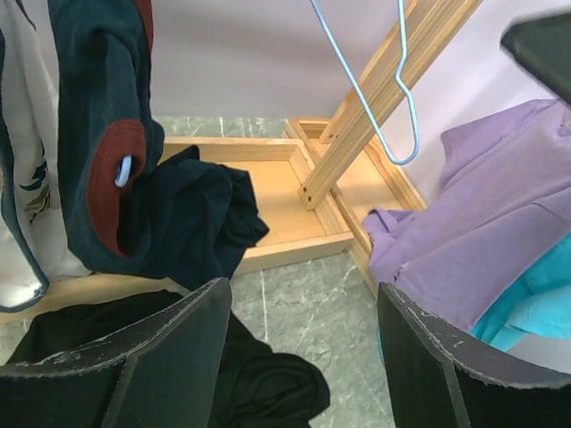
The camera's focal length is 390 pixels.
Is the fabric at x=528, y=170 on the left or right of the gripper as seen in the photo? Right.
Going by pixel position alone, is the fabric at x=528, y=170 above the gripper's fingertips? Yes.
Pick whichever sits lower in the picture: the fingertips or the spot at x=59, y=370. The spot at x=59, y=370.
